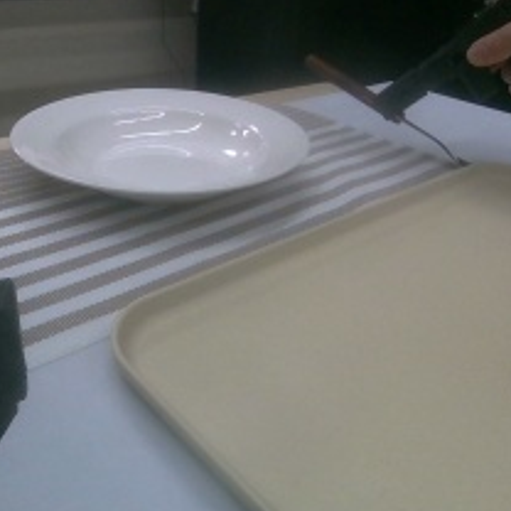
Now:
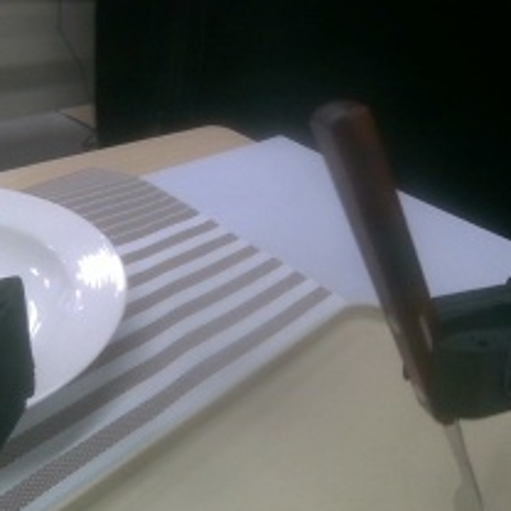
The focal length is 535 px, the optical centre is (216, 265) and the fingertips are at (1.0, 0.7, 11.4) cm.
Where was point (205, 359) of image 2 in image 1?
[365, 194]
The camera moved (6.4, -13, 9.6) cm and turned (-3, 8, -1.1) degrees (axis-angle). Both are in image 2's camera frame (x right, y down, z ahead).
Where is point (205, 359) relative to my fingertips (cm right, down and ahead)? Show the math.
Match in image 1: (365, 194)
Lens distortion: small
Without the rotation = (365, 194) rotated by (3, -8, 1.1) degrees = (289, 170)
Disparity in y = 170 - 359 = -189 px
Pixels from centre = 170 - 265 = -95 px
Depth = (focal length * move down - pixels from centre * move ahead) / disparity = (535 * (-13) - (-95) * 9.6) / (-189) = (-6955 - (-912)) / (-189) = -6043 / (-189) = 32.0 cm
Right of the camera = (x - centre x) * depth / focal length = (205 - 216) * 32.0 / 535 = -0.7 cm
Down from the camera = (y - centre y) * depth / focal length = (359 - 265) * 32.0 / 535 = 5.6 cm
From the fingertips = (right, down, depth) - fingertips = (-0.7, 5.6, 32.0) - (1.0, 0.7, 11.4) = (-1.7, 4.9, 20.6) cm
Between the fingers? no
